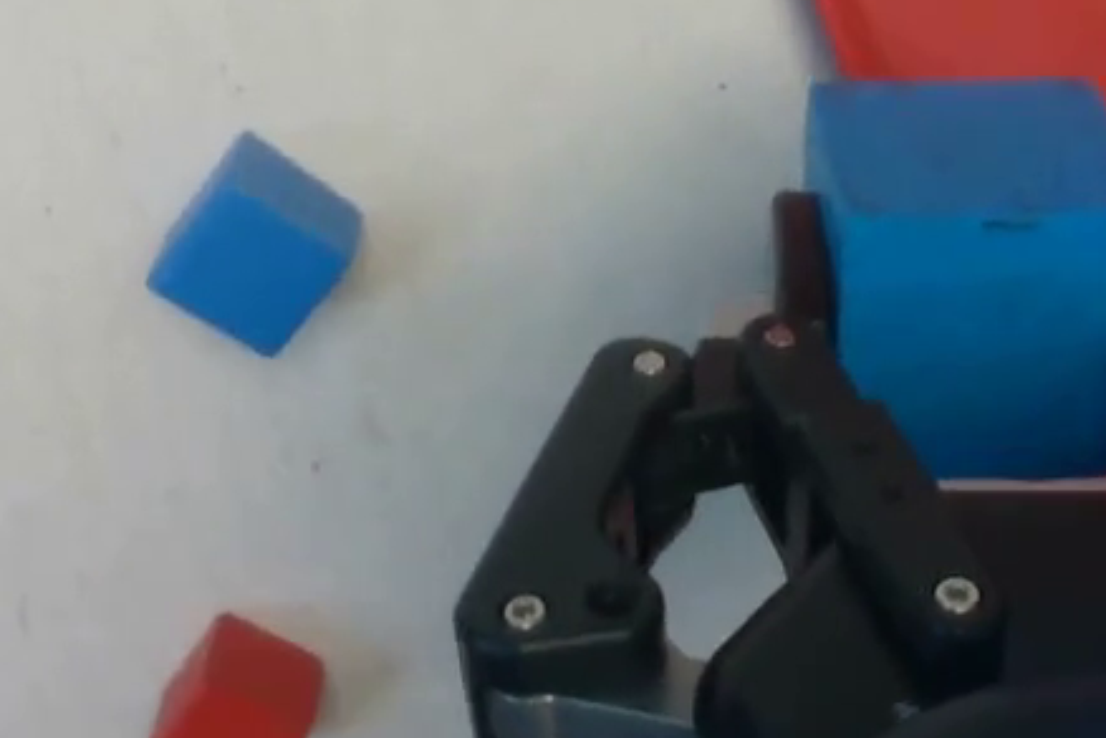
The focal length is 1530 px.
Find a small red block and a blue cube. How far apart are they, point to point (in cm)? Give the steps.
Small red block: at (241, 698), depth ≈ 36.2 cm
Blue cube: at (263, 243), depth ≈ 30.8 cm
Difference across the image ≈ 10.1 cm
Depth difference = 36.2 − 30.8 = 5.4 cm
Distance = √(difference across the image² + depth difference²) = √(10.1² + 5.4²) = 11.5 cm
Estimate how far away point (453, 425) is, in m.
0.36
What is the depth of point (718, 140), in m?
0.34
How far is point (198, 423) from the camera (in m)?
0.36
